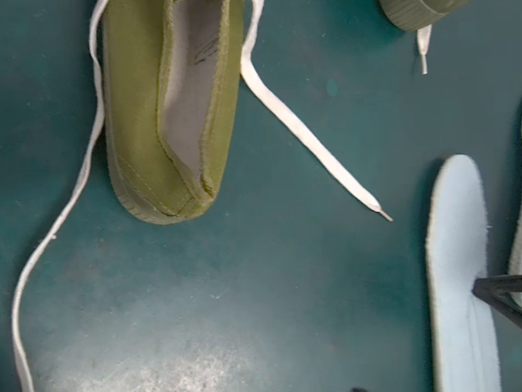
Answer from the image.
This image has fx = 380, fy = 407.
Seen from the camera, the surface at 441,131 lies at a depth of 42 cm.
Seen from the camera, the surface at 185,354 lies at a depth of 24 cm.
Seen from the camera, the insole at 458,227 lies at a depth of 41 cm.
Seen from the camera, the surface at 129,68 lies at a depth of 20 cm.
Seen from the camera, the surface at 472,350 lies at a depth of 40 cm.
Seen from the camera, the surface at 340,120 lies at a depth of 34 cm.
